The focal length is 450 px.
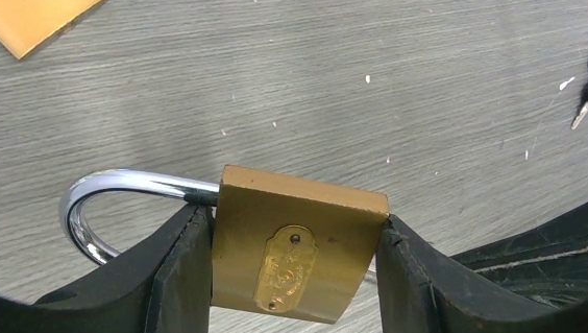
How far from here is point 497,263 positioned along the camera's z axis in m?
0.14

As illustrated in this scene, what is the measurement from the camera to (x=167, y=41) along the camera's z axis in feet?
0.86

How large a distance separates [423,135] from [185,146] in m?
0.18

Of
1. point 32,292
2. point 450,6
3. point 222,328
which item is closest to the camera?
point 32,292

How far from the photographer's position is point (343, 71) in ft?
1.03

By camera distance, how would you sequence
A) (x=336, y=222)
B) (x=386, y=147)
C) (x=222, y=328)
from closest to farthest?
(x=336, y=222) < (x=222, y=328) < (x=386, y=147)

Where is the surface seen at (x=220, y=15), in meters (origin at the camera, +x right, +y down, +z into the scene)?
(-0.044, -0.092, 0.276)

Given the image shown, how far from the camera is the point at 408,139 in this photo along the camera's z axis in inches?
13.52

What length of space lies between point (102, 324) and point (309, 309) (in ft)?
0.34

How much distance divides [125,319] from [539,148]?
43.0cm

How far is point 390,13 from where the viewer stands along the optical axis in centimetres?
33.1

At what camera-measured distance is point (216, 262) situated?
0.471ft

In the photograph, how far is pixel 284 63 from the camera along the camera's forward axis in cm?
29.6

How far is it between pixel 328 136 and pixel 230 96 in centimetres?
7.4

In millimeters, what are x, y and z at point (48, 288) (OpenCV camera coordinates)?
(-130, 65, 243)

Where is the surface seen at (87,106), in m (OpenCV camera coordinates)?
(-0.111, -0.032, 0.247)

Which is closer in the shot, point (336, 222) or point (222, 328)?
point (336, 222)

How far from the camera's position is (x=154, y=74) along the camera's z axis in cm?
26.1

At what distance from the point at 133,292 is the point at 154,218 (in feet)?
0.64

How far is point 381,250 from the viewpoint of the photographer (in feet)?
0.45

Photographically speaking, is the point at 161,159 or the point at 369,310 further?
the point at 369,310

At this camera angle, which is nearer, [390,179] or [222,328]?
[222,328]

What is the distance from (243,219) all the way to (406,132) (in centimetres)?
23.6
